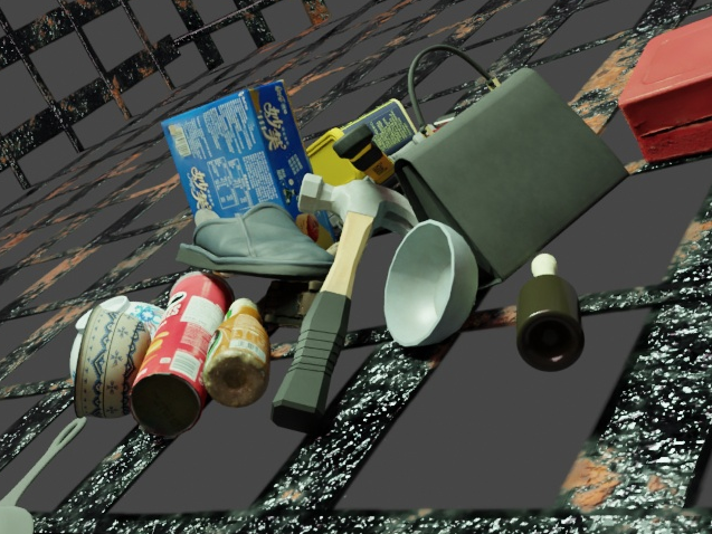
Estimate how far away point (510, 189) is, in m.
0.87
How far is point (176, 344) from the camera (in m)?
0.99
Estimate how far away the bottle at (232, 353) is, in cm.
97.7
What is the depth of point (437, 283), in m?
0.83
